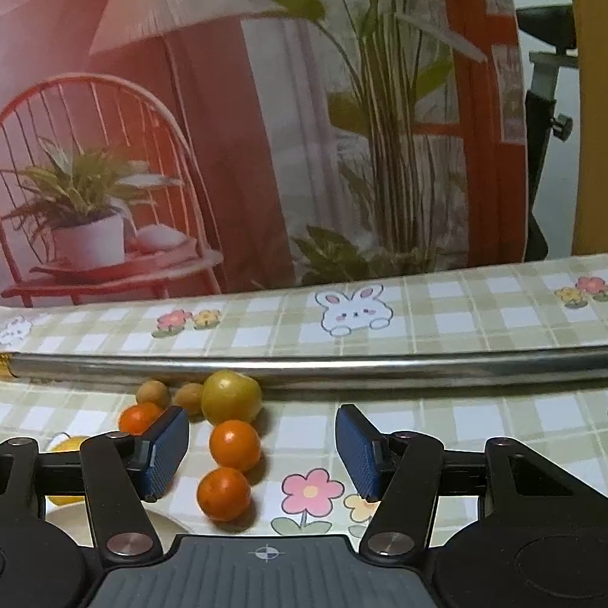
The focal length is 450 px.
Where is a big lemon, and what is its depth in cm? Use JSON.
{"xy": [230, 394], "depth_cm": 33.8}
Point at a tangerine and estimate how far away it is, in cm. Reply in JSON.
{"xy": [223, 494], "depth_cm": 27.4}
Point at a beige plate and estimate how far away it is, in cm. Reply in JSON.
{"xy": [68, 518], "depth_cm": 25.6}
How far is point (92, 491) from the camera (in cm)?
7.1
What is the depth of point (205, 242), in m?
0.743
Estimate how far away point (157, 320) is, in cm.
54.0
